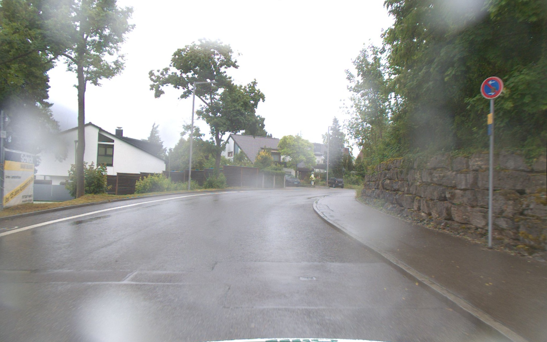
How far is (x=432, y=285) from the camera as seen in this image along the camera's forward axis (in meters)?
6.13

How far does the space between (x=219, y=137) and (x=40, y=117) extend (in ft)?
57.8

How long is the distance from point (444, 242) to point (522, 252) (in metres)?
1.57

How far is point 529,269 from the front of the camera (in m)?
6.82

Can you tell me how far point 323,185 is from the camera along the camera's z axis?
6271 cm

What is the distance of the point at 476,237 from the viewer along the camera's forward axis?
10.1 m

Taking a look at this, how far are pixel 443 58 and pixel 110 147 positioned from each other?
42377mm

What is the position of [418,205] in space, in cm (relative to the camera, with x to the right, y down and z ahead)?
(441, 112, 1446)

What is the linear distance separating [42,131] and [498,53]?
85.6 feet

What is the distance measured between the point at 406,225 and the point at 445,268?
18.6ft

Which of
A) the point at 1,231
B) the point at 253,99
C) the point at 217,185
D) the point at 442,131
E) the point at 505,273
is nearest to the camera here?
the point at 505,273

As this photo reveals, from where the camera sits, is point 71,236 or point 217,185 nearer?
point 71,236

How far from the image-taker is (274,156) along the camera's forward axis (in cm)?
5984

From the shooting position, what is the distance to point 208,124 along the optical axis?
41080 millimetres

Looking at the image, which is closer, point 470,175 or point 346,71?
point 470,175

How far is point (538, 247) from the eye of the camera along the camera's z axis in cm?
826

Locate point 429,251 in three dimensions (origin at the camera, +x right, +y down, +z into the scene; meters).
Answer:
(2.79, 1.46, 8.48)

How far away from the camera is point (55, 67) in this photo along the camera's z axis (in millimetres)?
22171

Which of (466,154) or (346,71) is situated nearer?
(466,154)

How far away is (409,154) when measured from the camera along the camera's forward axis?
16643 mm

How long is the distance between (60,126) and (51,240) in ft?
77.3

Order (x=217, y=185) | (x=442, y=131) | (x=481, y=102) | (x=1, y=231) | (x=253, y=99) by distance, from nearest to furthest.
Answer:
(x=481, y=102) → (x=1, y=231) → (x=442, y=131) → (x=217, y=185) → (x=253, y=99)

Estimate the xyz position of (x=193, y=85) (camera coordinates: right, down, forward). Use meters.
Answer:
(-7.39, -6.85, 39.93)
